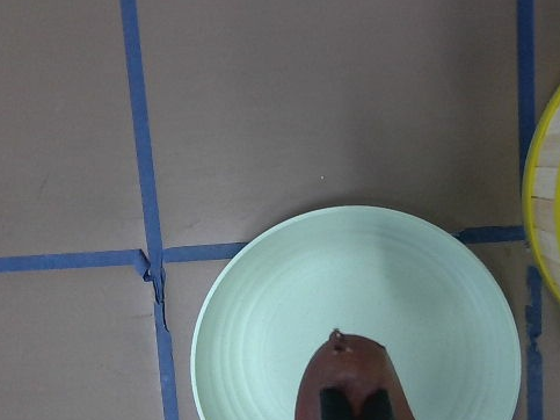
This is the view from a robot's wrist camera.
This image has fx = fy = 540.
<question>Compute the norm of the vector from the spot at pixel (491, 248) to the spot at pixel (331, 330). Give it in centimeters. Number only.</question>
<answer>11.5</answer>
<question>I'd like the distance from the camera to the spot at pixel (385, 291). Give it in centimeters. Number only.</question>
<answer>34.1</answer>
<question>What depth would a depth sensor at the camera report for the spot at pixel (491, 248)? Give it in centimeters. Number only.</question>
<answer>33.6</answer>
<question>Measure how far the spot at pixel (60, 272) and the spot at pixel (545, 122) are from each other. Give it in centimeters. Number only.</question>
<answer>32.4</answer>
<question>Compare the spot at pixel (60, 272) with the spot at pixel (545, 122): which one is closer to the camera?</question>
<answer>spot at pixel (545, 122)</answer>
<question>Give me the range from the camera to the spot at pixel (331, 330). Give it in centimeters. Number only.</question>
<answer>34.7</answer>
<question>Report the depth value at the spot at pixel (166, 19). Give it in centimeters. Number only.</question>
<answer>34.9</answer>
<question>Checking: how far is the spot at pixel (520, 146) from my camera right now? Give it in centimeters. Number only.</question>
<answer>32.9</answer>
